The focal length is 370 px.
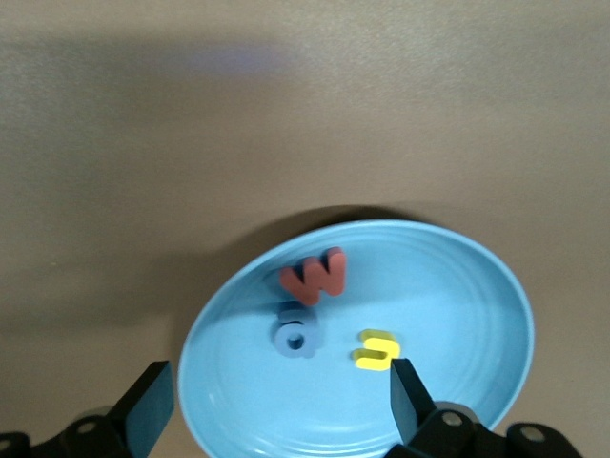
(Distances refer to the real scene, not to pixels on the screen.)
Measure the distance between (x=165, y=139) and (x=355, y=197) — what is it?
9.4cm

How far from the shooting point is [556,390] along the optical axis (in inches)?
10.08

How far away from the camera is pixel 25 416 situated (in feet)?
0.727

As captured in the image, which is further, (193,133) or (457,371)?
(457,371)

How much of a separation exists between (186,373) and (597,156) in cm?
24.0

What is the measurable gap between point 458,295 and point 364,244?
0.067 metres

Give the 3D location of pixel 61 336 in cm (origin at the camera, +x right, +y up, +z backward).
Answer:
(-13.6, -5.8, -20.2)

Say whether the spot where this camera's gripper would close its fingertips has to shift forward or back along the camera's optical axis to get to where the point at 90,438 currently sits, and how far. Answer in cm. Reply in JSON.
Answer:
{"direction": "back", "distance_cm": 6.6}

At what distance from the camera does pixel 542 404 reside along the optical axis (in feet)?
0.854

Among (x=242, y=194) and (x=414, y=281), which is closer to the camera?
(x=242, y=194)

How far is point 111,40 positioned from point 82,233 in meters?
0.090

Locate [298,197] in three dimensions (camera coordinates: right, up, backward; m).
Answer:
(-0.004, 0.017, -0.183)

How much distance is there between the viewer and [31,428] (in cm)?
22.6

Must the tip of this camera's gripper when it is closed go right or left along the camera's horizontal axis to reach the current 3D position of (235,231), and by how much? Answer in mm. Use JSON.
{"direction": "left", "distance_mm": 25}

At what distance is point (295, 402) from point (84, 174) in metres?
0.177

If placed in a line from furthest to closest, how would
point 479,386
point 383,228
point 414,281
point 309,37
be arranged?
point 479,386, point 414,281, point 383,228, point 309,37

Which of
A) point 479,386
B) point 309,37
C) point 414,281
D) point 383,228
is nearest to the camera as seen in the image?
point 309,37

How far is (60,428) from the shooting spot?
228mm

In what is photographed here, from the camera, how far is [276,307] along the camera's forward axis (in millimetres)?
203

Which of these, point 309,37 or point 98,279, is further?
point 98,279

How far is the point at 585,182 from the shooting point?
195 mm

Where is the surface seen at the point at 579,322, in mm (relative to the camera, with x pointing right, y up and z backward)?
(174, -58, -233)

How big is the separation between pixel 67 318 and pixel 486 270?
0.225 metres

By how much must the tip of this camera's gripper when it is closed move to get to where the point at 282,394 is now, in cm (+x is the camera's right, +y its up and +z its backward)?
(-0.4, -4.2, -6.4)

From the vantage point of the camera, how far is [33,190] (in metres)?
0.170

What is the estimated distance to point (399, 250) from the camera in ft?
0.635

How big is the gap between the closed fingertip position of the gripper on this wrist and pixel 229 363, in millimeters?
60
